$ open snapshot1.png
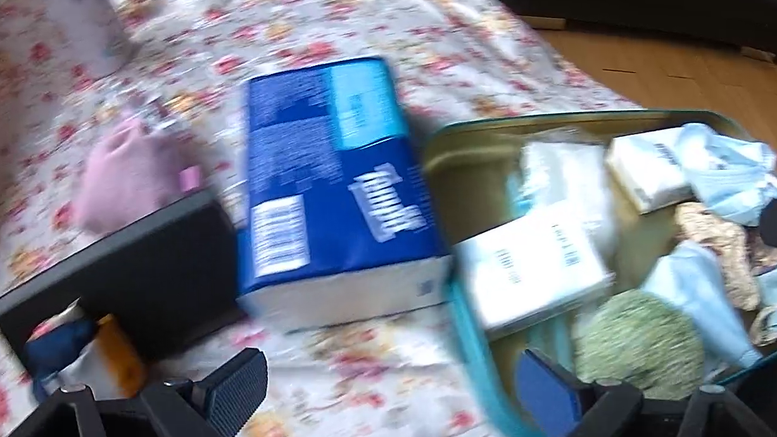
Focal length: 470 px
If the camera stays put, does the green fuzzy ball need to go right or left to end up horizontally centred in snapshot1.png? left
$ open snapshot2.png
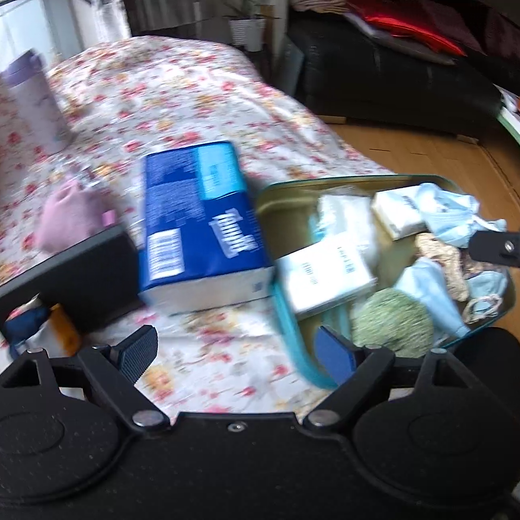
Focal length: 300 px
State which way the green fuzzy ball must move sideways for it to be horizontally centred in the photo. left
